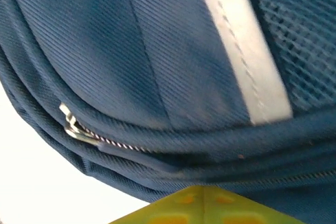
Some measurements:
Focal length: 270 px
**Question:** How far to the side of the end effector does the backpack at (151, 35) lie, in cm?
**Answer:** Left by 1.4 centimetres.

